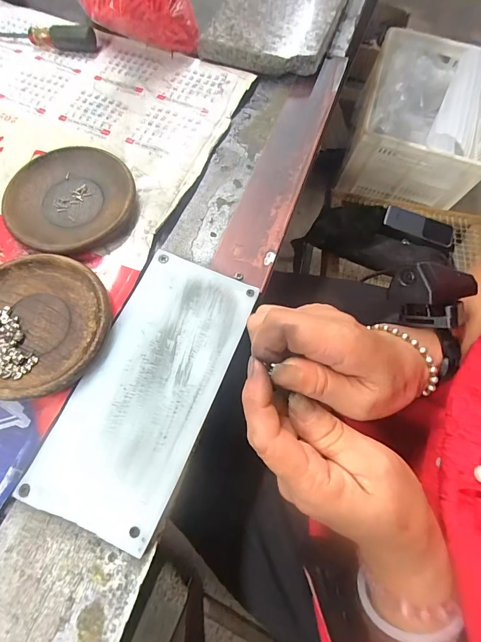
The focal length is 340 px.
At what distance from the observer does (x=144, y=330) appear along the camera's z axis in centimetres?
26.1

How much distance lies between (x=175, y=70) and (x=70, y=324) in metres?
0.315

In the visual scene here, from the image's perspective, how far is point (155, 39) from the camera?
14.32 inches

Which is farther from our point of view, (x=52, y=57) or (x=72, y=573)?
(x=52, y=57)

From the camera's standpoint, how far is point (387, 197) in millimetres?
1091

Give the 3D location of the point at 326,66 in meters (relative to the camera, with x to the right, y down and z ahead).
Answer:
(0.097, -0.296, 0.386)

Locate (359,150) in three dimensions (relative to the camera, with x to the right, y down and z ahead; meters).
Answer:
(0.333, -0.494, 0.985)

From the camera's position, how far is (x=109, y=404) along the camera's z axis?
242 mm

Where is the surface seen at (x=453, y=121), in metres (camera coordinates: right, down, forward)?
(0.608, -0.581, 1.011)

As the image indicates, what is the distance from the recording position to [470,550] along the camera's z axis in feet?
0.699

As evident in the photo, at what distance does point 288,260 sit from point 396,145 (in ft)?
1.336

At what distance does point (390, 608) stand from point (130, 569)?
15.5 cm

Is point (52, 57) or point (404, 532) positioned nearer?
point (404, 532)

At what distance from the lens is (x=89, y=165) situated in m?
0.307

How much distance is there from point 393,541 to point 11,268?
31.2 centimetres

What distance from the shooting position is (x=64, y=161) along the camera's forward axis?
305 mm

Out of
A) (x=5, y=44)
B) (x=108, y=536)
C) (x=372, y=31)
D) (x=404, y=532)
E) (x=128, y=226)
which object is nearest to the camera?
(x=404, y=532)

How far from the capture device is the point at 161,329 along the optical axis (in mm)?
263

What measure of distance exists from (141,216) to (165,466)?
20.6cm

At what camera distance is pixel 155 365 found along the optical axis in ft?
0.834

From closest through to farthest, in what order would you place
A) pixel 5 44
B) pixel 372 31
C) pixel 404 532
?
1. pixel 404 532
2. pixel 5 44
3. pixel 372 31

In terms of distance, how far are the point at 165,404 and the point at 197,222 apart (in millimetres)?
162
